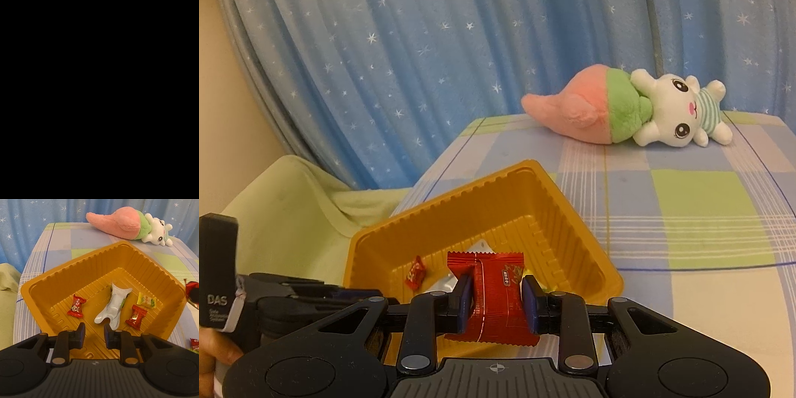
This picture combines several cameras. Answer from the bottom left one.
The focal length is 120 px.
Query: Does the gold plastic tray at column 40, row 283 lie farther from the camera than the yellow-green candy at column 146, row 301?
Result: nope
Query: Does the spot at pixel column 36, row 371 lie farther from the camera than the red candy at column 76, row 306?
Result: nope
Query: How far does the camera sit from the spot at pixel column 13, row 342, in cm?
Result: 18.0
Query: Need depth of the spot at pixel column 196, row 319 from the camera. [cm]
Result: 26.8
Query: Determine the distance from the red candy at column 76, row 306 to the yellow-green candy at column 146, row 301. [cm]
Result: 15.0
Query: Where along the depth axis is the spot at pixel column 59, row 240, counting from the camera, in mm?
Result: 383
